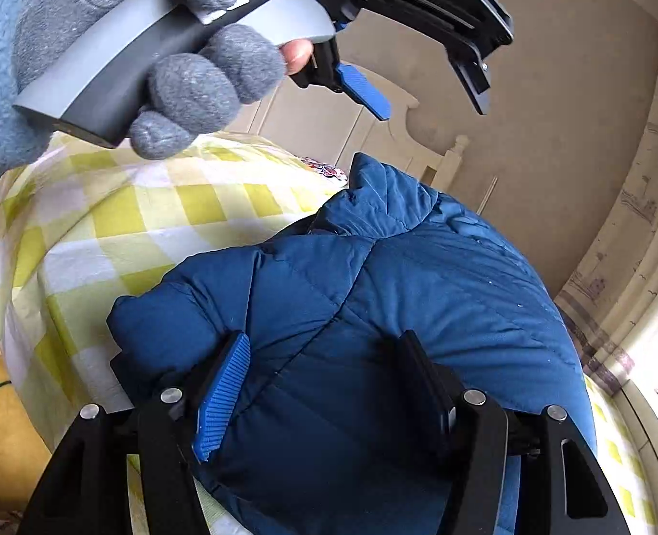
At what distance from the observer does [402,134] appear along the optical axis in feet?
3.89

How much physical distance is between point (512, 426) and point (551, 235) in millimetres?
1292

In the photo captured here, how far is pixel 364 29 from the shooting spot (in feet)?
3.87

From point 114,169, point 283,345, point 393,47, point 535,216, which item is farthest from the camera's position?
point 393,47

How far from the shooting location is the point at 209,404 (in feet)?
0.24

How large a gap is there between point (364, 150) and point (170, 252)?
1205mm

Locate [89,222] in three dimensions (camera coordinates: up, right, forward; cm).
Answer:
(4.2, -22.2, 20.6)

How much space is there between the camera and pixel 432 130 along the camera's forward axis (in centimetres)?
115.4

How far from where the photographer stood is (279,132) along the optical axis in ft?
4.84

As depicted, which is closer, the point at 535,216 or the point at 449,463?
the point at 449,463

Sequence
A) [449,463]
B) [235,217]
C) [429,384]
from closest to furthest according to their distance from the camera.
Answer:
[449,463], [429,384], [235,217]

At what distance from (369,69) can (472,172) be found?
0.72 metres

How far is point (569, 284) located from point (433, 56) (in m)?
1.14

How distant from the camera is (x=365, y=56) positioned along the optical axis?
3.984 ft

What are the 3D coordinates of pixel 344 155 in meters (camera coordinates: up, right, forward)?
(0.531, 0.075, 1.331)

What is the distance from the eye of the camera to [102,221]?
0.21 m

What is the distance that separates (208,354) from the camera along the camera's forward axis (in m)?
0.10

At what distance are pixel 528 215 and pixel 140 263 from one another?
1305mm

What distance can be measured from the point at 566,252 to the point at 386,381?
4.316 ft

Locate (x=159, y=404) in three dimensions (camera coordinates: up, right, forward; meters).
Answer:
(-0.039, -0.048, 0.068)

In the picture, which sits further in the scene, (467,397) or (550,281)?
(550,281)

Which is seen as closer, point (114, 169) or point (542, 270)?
point (114, 169)

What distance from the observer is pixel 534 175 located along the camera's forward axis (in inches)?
38.49
